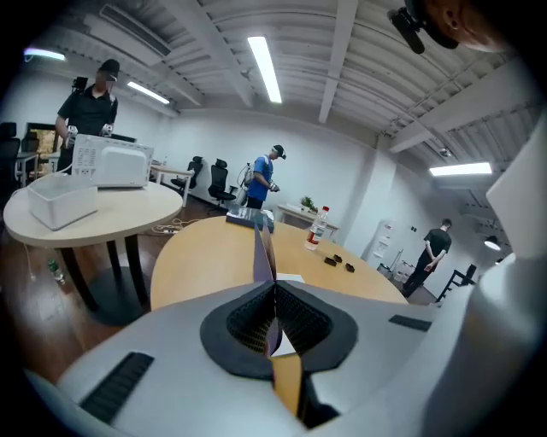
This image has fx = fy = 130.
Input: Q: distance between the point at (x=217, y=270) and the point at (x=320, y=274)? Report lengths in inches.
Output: 13.4 inches.
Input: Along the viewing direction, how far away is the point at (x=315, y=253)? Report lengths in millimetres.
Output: 616 millimetres.
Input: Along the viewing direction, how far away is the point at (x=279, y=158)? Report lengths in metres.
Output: 2.709 metres.
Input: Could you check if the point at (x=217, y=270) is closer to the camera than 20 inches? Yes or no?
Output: Yes.
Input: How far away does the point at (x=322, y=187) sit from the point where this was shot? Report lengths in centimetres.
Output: 268.8 centimetres.
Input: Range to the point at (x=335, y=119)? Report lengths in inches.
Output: 89.6 inches.
